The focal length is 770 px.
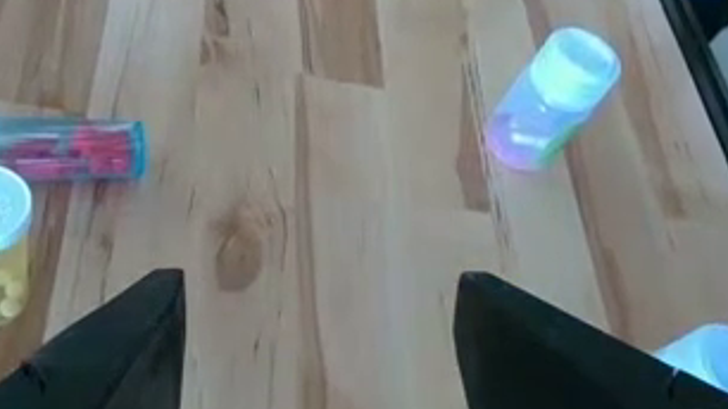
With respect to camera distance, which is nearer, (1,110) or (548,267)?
(1,110)

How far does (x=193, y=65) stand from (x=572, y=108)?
0.165 m

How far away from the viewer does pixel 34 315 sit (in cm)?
25.7

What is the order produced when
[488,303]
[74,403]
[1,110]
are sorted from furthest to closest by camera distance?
[1,110] → [488,303] → [74,403]

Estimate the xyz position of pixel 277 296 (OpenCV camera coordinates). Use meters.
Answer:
(-0.034, 0.035, 0.293)

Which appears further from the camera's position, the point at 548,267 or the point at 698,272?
the point at 698,272

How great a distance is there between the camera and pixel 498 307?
96 millimetres

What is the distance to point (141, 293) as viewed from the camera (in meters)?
0.094

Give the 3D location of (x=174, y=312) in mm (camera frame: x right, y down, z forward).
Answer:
(-23, 13, 91)

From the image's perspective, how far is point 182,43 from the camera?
13.63 inches

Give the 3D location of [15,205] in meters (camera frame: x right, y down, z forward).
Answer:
(-0.100, 0.000, 0.210)

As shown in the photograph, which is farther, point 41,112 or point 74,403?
point 41,112

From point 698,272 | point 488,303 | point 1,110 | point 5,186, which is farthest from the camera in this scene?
point 698,272

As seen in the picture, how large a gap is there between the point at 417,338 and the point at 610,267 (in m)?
0.104

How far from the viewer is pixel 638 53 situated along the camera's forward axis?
451mm

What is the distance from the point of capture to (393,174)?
34.4 centimetres

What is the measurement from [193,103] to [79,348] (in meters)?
0.264

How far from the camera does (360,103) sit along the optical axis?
361 mm

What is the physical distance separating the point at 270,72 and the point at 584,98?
0.137 m

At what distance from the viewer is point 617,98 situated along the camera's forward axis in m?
0.422

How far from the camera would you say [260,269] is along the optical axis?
0.972 ft

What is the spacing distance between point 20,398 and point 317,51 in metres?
0.320
